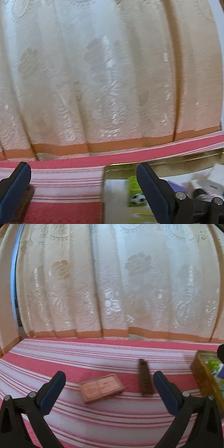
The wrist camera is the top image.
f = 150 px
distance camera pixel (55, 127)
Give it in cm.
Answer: Pixel (55, 127) sits about 36.1 centimetres away.
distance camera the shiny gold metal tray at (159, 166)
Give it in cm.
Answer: The shiny gold metal tray at (159, 166) sits about 26.1 centimetres away.
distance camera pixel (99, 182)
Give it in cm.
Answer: Pixel (99, 182) sits about 27.9 centimetres away.
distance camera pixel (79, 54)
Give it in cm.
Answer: Pixel (79, 54) sits about 34.6 centimetres away.
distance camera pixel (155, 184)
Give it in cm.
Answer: Pixel (155, 184) sits about 7.4 centimetres away.
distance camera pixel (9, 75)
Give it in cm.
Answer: Pixel (9, 75) sits about 32.2 centimetres away.
